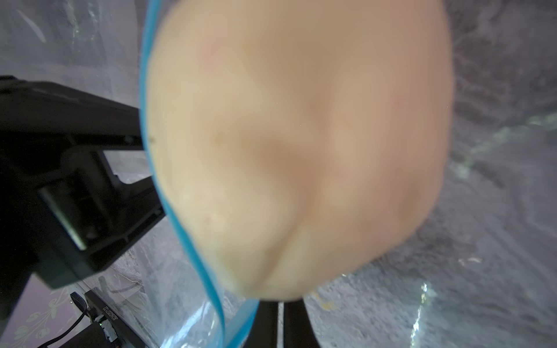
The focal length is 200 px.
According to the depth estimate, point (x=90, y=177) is 8cm from the camera.
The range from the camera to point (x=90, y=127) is 7cm.
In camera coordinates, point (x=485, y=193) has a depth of 7cm.
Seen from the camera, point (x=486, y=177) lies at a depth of 7cm.
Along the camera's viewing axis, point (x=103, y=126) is 7cm out.
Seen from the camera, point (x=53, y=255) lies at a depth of 7cm.
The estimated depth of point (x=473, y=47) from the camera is 6cm.
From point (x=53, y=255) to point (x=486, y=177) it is 16cm.
